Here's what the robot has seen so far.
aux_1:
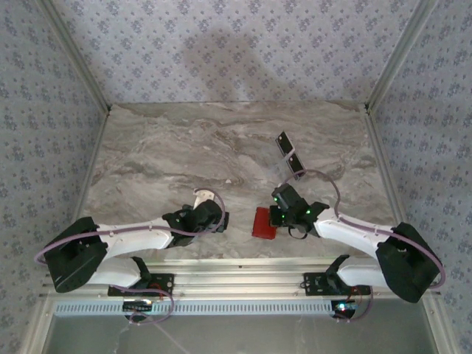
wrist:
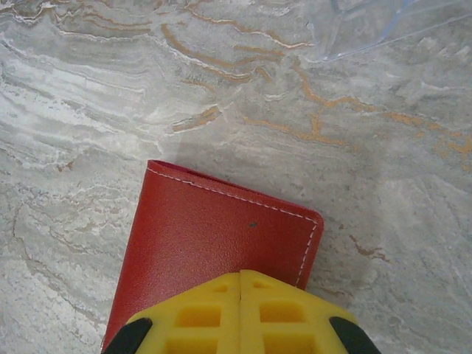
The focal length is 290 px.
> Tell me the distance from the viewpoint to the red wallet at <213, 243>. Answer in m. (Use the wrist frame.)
0.103
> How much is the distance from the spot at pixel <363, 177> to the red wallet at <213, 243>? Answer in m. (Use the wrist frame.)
0.062
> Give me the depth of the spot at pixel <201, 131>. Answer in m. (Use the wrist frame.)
0.131
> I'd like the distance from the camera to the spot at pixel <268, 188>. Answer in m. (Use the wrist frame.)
0.121
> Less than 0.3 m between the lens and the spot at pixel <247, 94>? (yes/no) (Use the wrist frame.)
yes
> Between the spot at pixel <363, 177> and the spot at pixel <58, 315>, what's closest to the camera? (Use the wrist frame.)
spot at pixel <363, 177>
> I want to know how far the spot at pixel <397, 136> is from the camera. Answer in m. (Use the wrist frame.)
0.106
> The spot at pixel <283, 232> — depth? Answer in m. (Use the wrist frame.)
0.098
